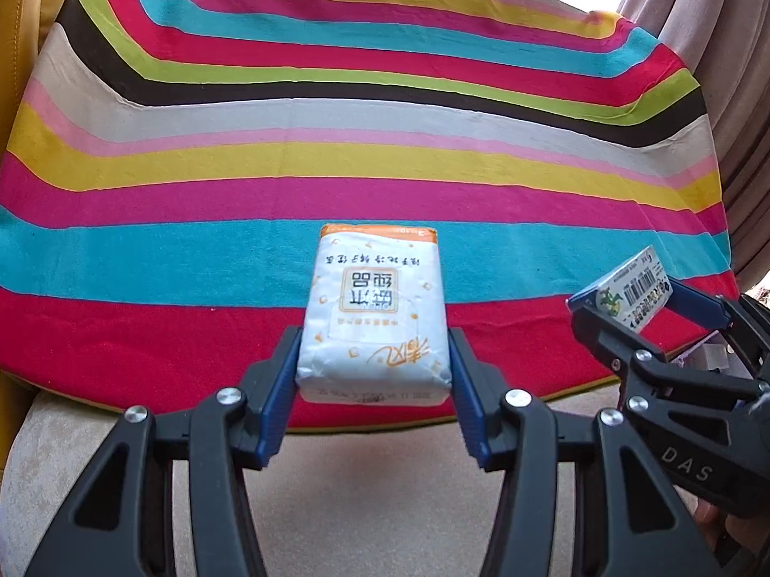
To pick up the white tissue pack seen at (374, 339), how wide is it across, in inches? 1.9 in
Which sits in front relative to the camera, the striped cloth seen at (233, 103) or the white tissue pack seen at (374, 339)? The white tissue pack
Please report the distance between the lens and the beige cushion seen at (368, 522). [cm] 11.2 cm
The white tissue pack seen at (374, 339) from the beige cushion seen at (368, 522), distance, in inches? 3.8 in
